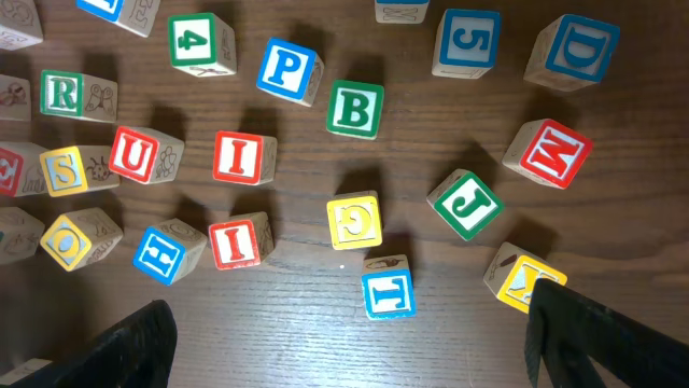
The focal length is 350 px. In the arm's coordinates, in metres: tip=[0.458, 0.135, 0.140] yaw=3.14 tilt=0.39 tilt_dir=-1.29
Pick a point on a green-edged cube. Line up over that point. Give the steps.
Green-edged cube: pixel (355, 109)
Going straight down, the gripper lands at: (363, 240)
Gap right in the image: about -0.005 m
Gap up in the image: about 0.077 m
Image right, in the arm's axes = (cos(yaw), sin(yaw)) = (cos(3.14), sin(3.14)) = (-1.000, 0.002)
Image up, in the arm's axes = (-sin(yaw), cos(yaw)) = (-0.002, -1.000)
Move = gap right * image right + gap up * image up = -0.005 * (-1.000, 0.002) + 0.077 * (-0.002, -1.000) = (0.005, -0.077) m
Goal = tip + move = (0.458, 0.135) + (0.005, -0.077) = (0.463, 0.058) m
Distance to move = sqrt(0.005^2 + (-0.077)^2) = 0.077 m
Lined up already (within 0.02 m)? 0.077 >= 0.02, so no
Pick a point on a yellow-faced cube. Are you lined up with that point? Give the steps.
Yellow-faced cube: pixel (352, 208)
Going straight down, the gripper lands at: (363, 240)
Gap right in the image: about -0.007 m
Gap up in the image: about 0.019 m
Image right, in the arm's axes = (cos(yaw), sin(yaw)) = (cos(3.14), sin(3.14)) = (-1.000, 0.002)
Image up, in the arm's axes = (-sin(yaw), cos(yaw)) = (-0.002, -1.000)
Move = gap right * image right + gap up * image up = -0.007 * (-1.000, 0.002) + 0.019 * (-0.002, -1.000) = (0.007, -0.019) m
Goal = tip + move = (0.458, 0.135) + (0.007, -0.019) = (0.465, 0.116) m
Distance to move = sqrt(0.007^2 + (-0.019)^2) = 0.02025 m
Lined up (within 0.02 m)? 0.02025 >= 0.02, so no
